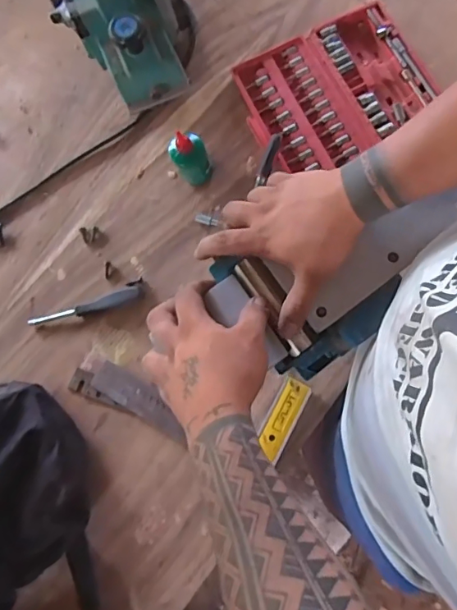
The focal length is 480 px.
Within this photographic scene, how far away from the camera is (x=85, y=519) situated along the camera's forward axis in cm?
62.0

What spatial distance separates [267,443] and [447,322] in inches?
14.24

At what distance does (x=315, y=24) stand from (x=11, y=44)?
0.471 m

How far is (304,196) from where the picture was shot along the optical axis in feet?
1.420

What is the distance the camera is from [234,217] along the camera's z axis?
1.607ft

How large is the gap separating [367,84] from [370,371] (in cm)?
44.7

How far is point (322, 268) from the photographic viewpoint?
0.438 metres

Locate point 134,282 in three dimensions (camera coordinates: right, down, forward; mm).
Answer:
(-119, -40, 672)

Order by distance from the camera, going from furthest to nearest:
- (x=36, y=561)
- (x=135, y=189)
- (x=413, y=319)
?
(x=135, y=189), (x=36, y=561), (x=413, y=319)

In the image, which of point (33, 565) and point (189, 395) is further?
point (33, 565)

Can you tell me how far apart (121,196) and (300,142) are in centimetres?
26.5

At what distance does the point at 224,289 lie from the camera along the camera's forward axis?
1.612ft

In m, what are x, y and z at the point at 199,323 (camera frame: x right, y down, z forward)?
(-0.021, 0.011, 0.445)

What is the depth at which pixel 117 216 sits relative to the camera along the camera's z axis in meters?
0.690

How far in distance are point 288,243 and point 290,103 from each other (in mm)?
323

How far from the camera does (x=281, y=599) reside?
32.6cm

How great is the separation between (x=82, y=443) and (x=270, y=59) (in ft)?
1.884

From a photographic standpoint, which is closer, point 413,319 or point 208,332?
point 413,319

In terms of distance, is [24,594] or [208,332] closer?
[208,332]

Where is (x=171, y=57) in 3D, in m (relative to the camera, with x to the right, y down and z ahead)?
(-0.078, -0.356, 0.655)

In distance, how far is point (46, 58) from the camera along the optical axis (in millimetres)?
731

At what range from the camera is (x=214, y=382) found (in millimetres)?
405

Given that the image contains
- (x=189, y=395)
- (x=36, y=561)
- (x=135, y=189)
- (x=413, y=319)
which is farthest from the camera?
(x=135, y=189)
